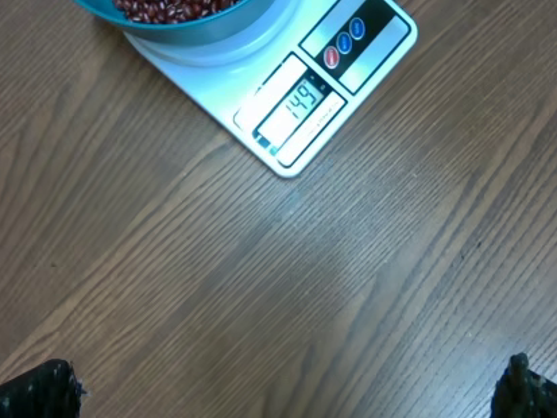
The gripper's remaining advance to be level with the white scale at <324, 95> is 0.263 m.
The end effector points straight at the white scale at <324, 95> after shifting 0.024 m right and 0.020 m up.
